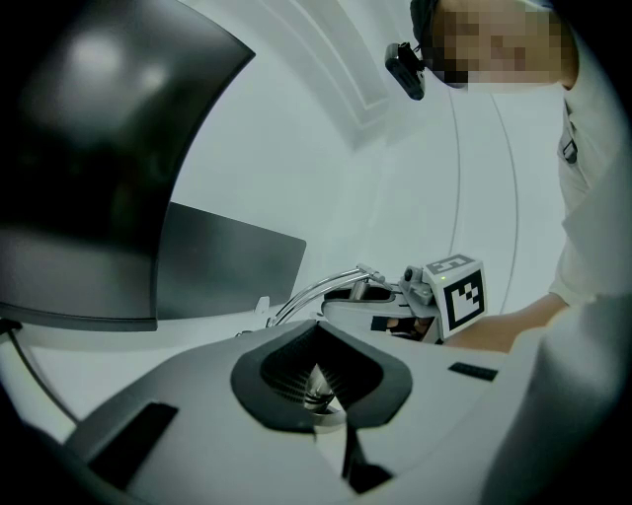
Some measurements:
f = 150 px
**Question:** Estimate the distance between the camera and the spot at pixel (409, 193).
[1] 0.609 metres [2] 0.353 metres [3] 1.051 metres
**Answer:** [1] 0.609 metres

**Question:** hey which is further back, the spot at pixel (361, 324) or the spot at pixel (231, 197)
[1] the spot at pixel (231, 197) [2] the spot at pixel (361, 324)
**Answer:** [1] the spot at pixel (231, 197)

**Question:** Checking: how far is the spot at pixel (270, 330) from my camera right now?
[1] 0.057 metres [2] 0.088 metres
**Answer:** [2] 0.088 metres

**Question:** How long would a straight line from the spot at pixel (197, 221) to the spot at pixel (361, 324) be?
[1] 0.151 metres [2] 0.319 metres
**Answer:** [2] 0.319 metres

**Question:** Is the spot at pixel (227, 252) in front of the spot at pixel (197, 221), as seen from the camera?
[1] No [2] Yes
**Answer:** [1] No

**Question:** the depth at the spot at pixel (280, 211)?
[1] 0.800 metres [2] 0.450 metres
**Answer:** [2] 0.450 metres

